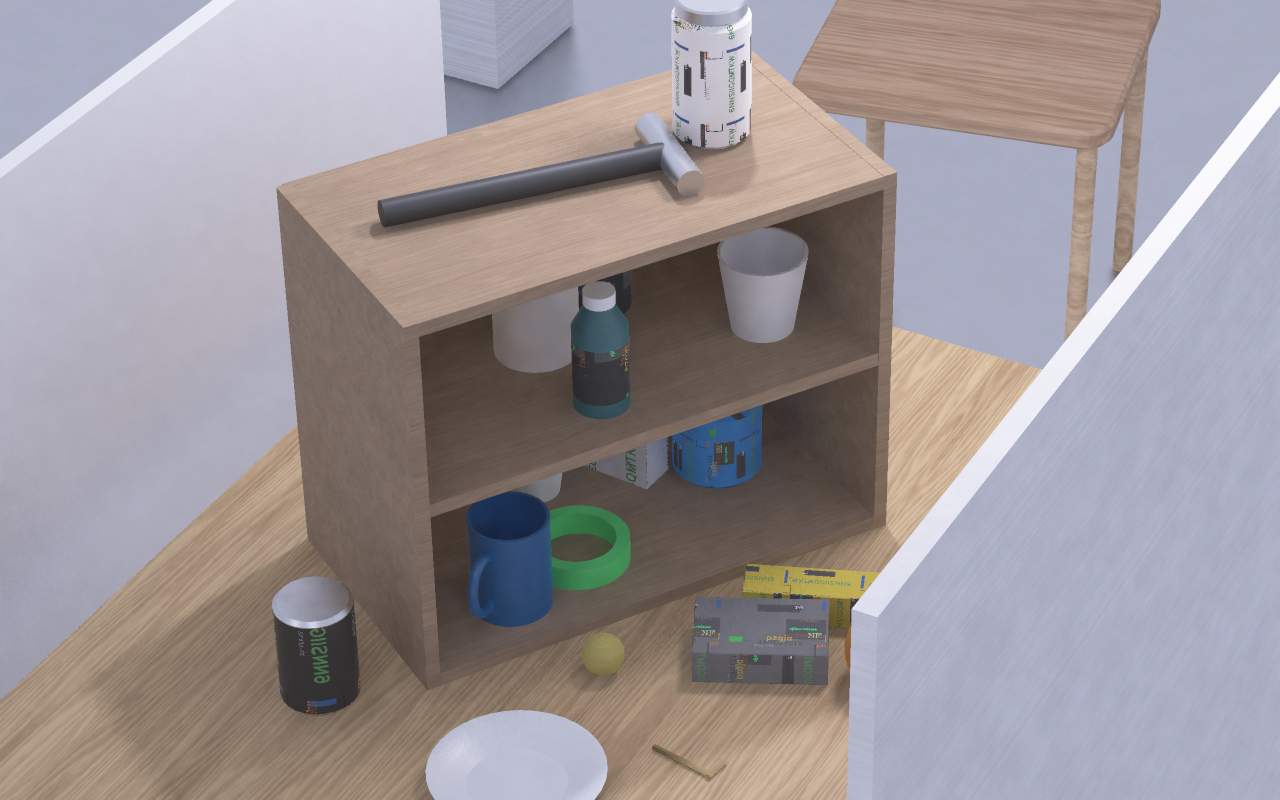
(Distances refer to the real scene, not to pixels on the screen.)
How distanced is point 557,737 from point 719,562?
0.293 metres

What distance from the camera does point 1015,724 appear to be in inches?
109.53

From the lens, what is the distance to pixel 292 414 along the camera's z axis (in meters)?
3.733

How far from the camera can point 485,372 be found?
10.677 feet

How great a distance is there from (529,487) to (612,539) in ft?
0.349

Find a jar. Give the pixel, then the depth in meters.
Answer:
(711, 72), 3.147 meters

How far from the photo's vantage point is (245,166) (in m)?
3.510

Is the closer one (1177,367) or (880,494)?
(1177,367)

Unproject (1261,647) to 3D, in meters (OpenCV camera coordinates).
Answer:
(0.621, 0.247, 3.465)

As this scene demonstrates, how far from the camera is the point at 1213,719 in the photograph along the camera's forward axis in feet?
11.052

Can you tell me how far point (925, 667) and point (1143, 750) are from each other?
68.3 centimetres

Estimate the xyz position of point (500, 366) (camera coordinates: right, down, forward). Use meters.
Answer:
(-0.131, -0.032, 3.262)

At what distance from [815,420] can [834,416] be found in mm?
44

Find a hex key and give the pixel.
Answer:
(689, 763)

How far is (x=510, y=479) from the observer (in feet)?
10.235

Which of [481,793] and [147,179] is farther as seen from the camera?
[147,179]

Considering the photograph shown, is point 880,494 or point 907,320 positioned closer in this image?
point 880,494

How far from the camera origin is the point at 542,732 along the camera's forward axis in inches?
123.31

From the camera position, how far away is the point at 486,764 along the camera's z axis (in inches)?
122.46
